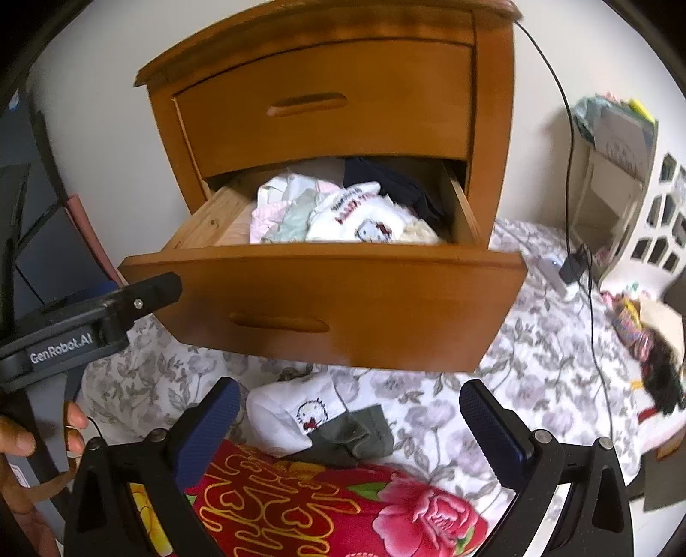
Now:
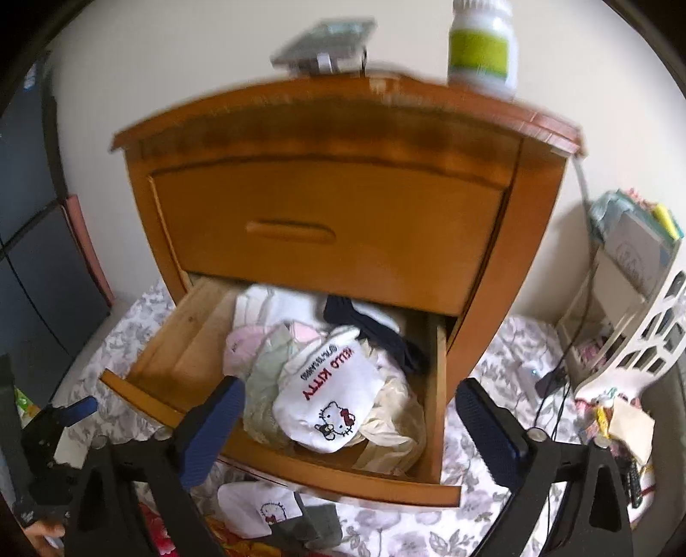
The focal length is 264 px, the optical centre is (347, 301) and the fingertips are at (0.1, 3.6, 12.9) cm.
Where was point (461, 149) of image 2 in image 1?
[429, 23]
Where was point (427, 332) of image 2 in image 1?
[441, 195]
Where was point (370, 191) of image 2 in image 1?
[369, 59]
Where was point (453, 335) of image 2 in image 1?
[467, 182]
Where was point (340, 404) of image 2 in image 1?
[374, 221]
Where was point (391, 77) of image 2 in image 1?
out of view
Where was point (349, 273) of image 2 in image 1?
[362, 128]
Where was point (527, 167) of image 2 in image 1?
[482, 30]
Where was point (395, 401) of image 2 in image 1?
[426, 236]
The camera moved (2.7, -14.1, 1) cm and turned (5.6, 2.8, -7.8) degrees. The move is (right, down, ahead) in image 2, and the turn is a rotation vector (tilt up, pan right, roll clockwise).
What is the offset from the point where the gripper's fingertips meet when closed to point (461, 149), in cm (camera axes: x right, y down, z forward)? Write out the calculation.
In image 1: (429, 23)
Lens distortion: too large to triangulate
Estimated depth: about 16.0 cm
Right of the camera: about 8.5 cm
Down from the camera: about -11.4 cm
Offset = (right, down, depth) - fingertips = (8.5, -11.4, 16.0) - (0.1, 3.6, 12.9) = (8.4, -15.0, 3.1) cm
If I closed now, would that point be between the fingertips? no
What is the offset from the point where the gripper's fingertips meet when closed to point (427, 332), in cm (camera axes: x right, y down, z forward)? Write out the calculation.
In image 1: (441, 195)
Lens distortion: too large to triangulate
Estimated depth: about 37.3 cm
Right of the camera: about 11.6 cm
Down from the camera: about 4.5 cm
Offset = (right, down, depth) - fingertips = (11.6, 4.5, 37.3) - (0.1, 3.6, 12.9) = (11.5, 0.9, 24.4) cm
If I closed now, would that point be between the fingertips? no
